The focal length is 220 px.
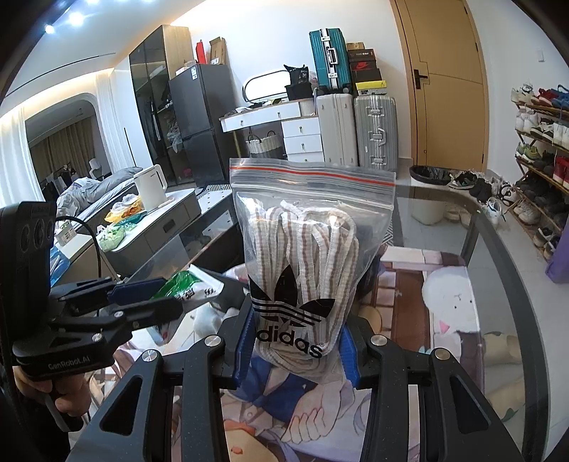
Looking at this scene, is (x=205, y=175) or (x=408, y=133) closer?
(x=408, y=133)

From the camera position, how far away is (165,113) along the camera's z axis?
2007 millimetres

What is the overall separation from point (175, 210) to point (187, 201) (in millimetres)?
94

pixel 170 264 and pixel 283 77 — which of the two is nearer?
pixel 170 264

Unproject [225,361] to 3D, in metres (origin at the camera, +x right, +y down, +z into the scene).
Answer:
(-0.026, 0.043, 0.071)

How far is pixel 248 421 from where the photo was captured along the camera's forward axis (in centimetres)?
14.4

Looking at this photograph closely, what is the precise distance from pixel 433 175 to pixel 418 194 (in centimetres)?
81.1

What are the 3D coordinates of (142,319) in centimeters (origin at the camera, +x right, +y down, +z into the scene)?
(-10.0, 4.8, 11.2)

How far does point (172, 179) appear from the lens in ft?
8.482

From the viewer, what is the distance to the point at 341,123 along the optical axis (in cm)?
156.4

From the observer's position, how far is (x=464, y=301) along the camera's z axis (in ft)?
0.663

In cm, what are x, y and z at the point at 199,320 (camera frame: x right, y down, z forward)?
(-11.2, 8.6, 22.7)

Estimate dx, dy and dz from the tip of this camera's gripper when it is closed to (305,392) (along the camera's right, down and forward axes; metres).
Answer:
(0.008, 0.095, 0.035)

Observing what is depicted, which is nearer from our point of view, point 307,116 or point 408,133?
point 307,116

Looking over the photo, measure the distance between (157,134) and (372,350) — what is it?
317.1 centimetres

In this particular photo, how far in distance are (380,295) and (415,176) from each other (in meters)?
1.004

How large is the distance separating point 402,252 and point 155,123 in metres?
3.087

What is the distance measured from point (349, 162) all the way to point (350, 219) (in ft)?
6.163

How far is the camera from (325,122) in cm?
160.1

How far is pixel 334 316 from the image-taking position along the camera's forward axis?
91mm

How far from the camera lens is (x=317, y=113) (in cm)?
159.4

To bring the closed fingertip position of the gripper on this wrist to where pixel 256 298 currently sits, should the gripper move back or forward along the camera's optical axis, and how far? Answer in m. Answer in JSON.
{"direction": "back", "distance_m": 0.027}

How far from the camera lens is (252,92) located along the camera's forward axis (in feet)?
6.286

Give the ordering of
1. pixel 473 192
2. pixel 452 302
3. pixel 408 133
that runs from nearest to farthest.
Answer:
pixel 452 302 < pixel 473 192 < pixel 408 133

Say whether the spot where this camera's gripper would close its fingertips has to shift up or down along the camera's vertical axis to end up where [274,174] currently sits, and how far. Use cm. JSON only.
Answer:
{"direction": "up", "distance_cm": 6.9}

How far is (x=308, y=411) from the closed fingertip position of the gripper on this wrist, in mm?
108

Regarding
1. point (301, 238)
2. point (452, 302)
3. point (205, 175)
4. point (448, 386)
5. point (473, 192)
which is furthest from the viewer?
point (205, 175)
